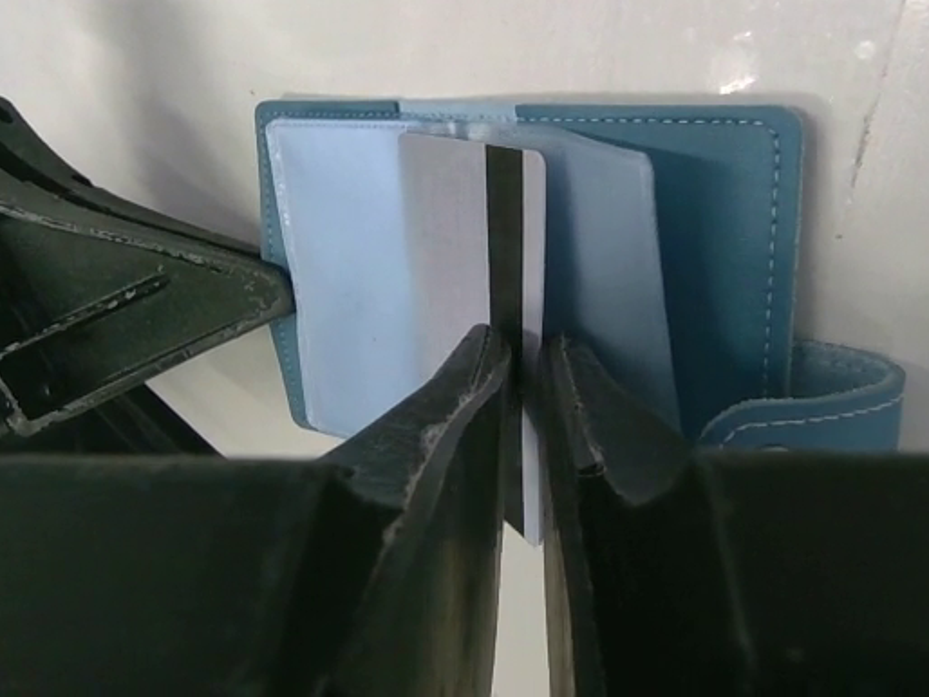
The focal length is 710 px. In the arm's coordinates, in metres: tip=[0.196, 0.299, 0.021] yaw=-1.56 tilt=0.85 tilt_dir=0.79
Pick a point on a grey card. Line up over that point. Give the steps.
Grey card: at (470, 237)
Going straight down, the gripper lands at: (529, 354)
Offset right in the picture ≈ -0.014 m
Offset up in the picture ≈ 0.023 m
Picture right, in the arm's axes = (cos(yaw), sin(yaw)) = (cos(-1.56), sin(-1.56)) = (0.011, -1.000)
Picture up, in the arm's axes = (-sin(yaw), cos(yaw)) = (1.000, 0.011)
Move = offset right × picture right + offset up × picture up = -0.014 × (0.011, -1.000) + 0.023 × (1.000, 0.011) = (0.023, 0.014) m
Goal = tip + move = (0.196, 0.299) + (0.023, 0.014) = (0.219, 0.313) m
Distance to move = √(0.023² + 0.014²) = 0.027 m
Lined up before the move (within 0.02 m)? 0.027 ≥ 0.02, so no
